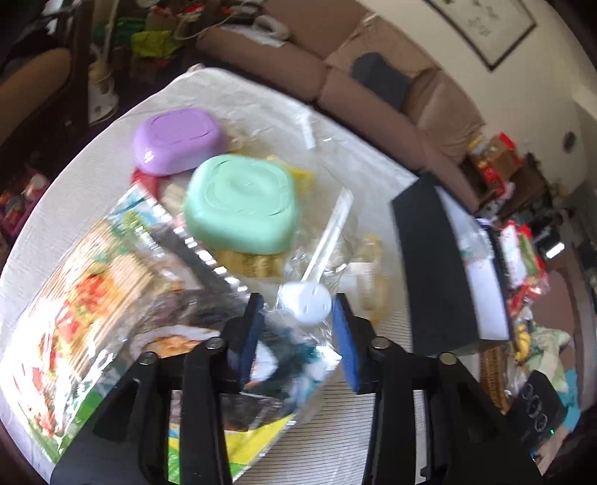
(1) What's the camera depth reading for point (253, 275)? (in inches) Digits only.
Solution: 8.1
(2) What's the distance between the foil food bag at (112, 299) and point (305, 345)? (in inches) Digits only.
Solution: 5.4
(3) How far is point (437, 221) away from the purple box at (177, 140)? (in inches) Digits only.
Solution: 15.9
(4) Could you check which is nearer to the camera, the foil food bag at (112, 299) or point (474, 126)?
Solution: foil food bag at (112, 299)
(5) Find the depth of the sofa at (373, 93). (in inches) Digits only.
Solution: 40.5
(6) How far back from the lens is the mint green box at (241, 205)? (in inches) Digits only.
Solution: 8.1
(7) Can you tell how far the purple box at (177, 140) is from the camera? (in inches) Digits only.
Solution: 9.0
(8) distance from the mint green box at (241, 205) to the sofa at (373, 93)? (in inches) Digits only.
Solution: 48.3
